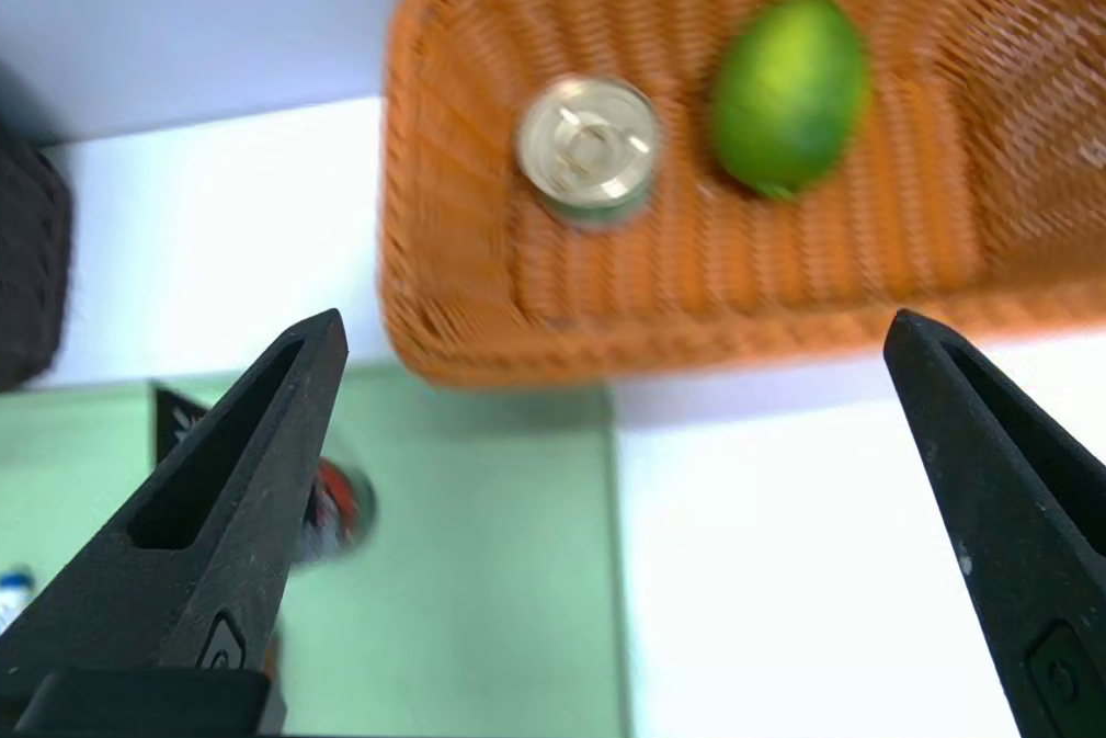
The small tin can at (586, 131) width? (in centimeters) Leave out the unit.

6.6

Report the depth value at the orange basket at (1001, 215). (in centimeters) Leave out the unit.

31.4

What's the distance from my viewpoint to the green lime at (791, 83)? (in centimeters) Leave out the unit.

29.0

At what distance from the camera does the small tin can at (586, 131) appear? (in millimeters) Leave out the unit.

329

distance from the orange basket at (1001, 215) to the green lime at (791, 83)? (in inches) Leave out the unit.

4.5

